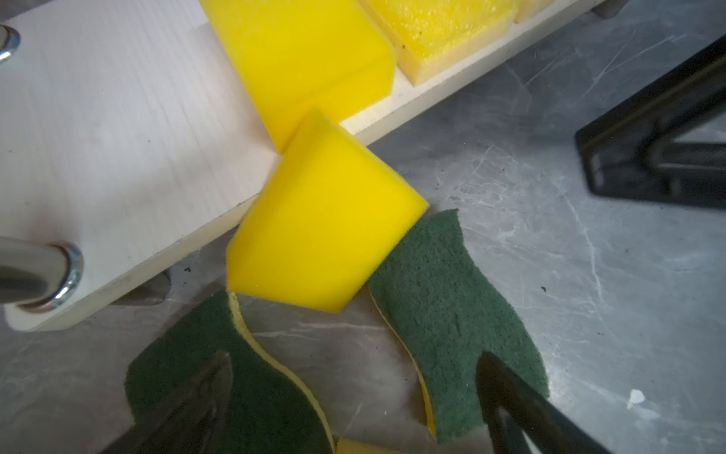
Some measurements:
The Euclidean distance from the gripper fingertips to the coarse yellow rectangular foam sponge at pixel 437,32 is 154mm.
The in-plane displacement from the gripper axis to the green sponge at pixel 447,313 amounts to 56mm to the right and 24mm down.
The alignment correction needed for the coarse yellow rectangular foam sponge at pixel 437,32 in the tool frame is 45mm to the right and 111mm up.
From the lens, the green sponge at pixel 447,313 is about 150mm away.
